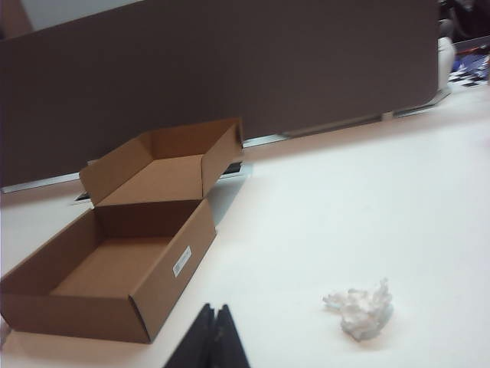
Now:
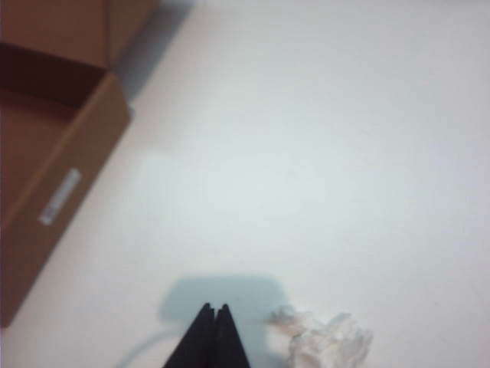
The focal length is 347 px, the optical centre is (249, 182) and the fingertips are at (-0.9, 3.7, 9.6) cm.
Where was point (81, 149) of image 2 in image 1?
[192, 237]
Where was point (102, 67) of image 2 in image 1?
[199, 199]
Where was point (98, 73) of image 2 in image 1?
[197, 201]
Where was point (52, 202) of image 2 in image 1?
[179, 263]
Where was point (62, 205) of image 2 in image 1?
[183, 269]
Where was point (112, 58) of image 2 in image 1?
[205, 193]
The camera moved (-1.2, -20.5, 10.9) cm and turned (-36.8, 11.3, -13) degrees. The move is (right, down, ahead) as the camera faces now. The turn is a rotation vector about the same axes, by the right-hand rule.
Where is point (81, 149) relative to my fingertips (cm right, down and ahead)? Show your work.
Same point in image 1: (192, 237)
Lens distortion: small
Corrected for the turn = (192, 237) rotated by (36.8, -11.3, 13) degrees = (119, -32)
Parallax in y = -32 − 149 = -181 px
Pixels from centre = -32 − 182 = -214 px
Depth = (focal length × move down − pixels from centre × move ahead) / parallax = (347 × (-20.5) − (-214) × 10.9) / (-181) = (-7113.5 − (-2332.6)) / (-181) = -4780.9 / (-181) = 26.4 cm
Right of the camera = (x − centre x) × depth / focal length = (81 − 249) × 26.4 / 347 = -12.8 cm
Down from the camera = (y − centre y) × depth / focal length = (149 − 182) × 26.4 / 347 = -2.5 cm
Offset = (right, down, depth) − fingertips = (-12.8, -2.5, 26.4) − (-0.9, 3.7, 9.6) = (-11.9, -6.2, 16.8) cm
Would the fingertips close on that exact spot? no
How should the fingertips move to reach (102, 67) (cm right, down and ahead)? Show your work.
Same point in image 1: (199, 199)
Lens distortion: small
Corrected for the turn = (199, 199) rotated by (36.8, -11.3, 13) degrees = (132, -84)
Parallax in y = -84 − 67 = -151 px
Pixels from centre = -84 − 182 = -266 px
Depth = (focal length × move down − pixels from centre × move ahead) / parallax = (347 × (-20.5) − (-266) × 10.9) / (-151) = (-7113.5 − (-2899.4)) / (-151) = -4214.1 / (-151) = 27.9 cm
Right of the camera = (x − centre x) × depth / focal length = (102 − 249) × 27.9 / 347 = -11.8 cm
Down from the camera = (y − centre y) × depth / focal length = (67 − 182) × 27.9 / 347 = -9.2 cm
Offset = (right, down, depth) − fingertips = (-11.8, -9.2, 27.9) − (-0.9, 3.7, 9.6) = (-10.9, -12.9, 18.3) cm
Would the fingertips close on that exact spot? no
